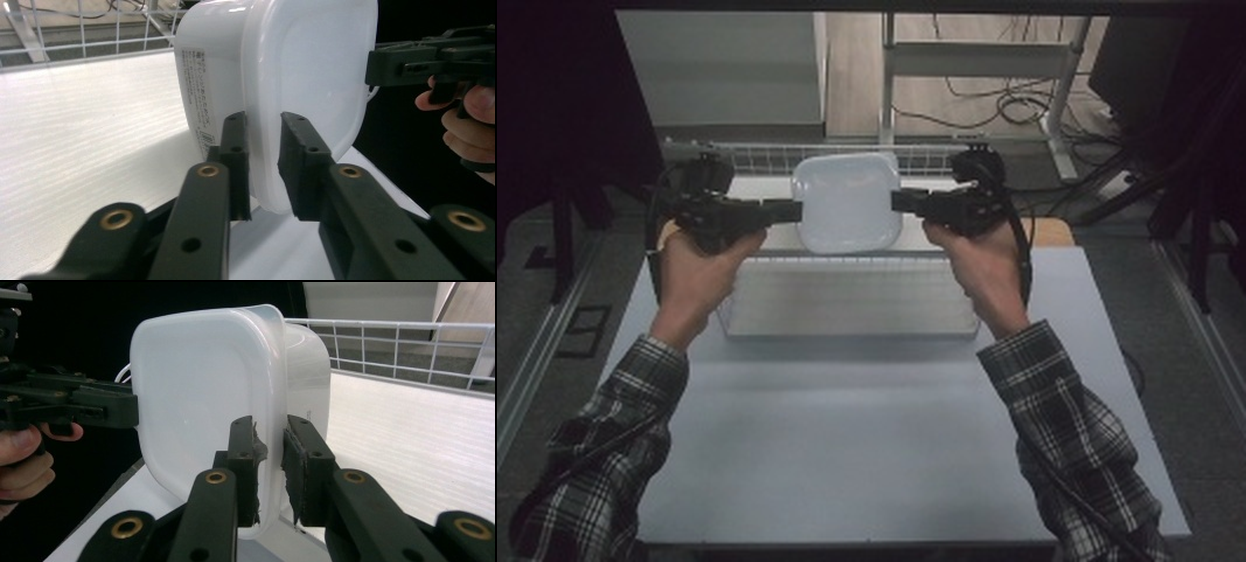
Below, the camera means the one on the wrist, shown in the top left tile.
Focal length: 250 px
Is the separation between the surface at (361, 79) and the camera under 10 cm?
No

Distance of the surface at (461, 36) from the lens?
Around 19.9 cm.

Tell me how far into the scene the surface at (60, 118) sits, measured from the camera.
Maybe 37.1 cm.

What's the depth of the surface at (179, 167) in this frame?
The surface at (179, 167) sits about 38.6 cm away.

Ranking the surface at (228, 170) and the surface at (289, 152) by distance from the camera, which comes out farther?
My answer is the surface at (289, 152).

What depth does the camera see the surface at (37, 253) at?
Its depth is about 25.9 cm.

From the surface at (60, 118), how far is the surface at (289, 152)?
Estimated: 40.3 cm.

